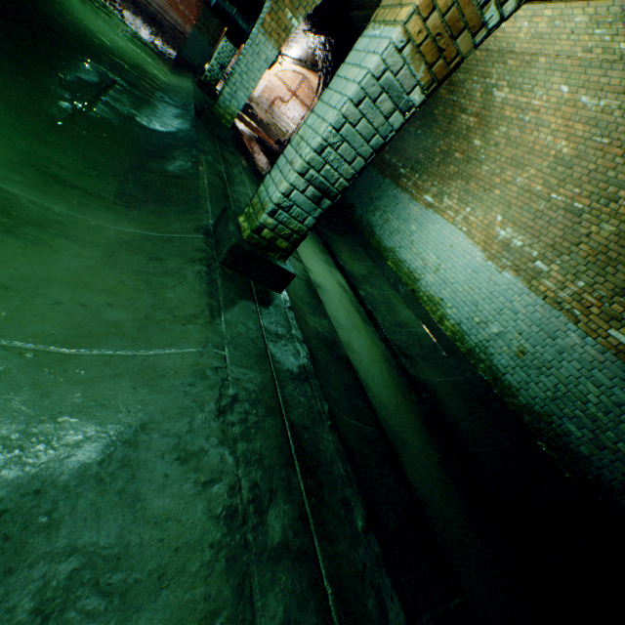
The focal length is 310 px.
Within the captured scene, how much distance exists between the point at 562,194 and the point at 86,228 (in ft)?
22.3

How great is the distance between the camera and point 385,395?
13.1ft

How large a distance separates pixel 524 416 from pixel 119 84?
8.64m

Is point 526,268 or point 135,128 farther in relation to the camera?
point 526,268

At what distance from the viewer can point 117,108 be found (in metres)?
4.38

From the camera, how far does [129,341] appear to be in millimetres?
1596

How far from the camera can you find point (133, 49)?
9.49 metres

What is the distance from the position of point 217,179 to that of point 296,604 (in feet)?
13.6

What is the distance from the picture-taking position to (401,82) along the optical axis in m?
2.02

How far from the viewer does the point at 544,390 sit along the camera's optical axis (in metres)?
4.83

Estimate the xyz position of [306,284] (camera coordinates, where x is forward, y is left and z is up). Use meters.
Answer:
(4.50, 0.09, 0.40)

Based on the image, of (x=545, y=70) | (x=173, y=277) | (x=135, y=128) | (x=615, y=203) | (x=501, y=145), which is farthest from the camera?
(x=501, y=145)

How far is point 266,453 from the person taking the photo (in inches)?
56.1

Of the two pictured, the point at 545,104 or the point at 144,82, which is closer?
the point at 545,104

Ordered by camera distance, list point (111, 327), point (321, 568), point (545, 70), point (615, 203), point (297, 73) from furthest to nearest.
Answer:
point (297, 73), point (545, 70), point (615, 203), point (111, 327), point (321, 568)

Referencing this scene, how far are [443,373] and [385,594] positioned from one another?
4.70 meters

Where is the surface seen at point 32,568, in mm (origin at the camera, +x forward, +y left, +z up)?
(893, 799, -732)

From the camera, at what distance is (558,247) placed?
17.4 ft

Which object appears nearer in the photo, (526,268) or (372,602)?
(372,602)

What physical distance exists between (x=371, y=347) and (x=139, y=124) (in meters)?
4.69

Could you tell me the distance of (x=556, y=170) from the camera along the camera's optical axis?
213 inches

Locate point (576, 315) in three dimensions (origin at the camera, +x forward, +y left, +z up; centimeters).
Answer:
(484, -409, -5)

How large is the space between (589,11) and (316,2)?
395 cm
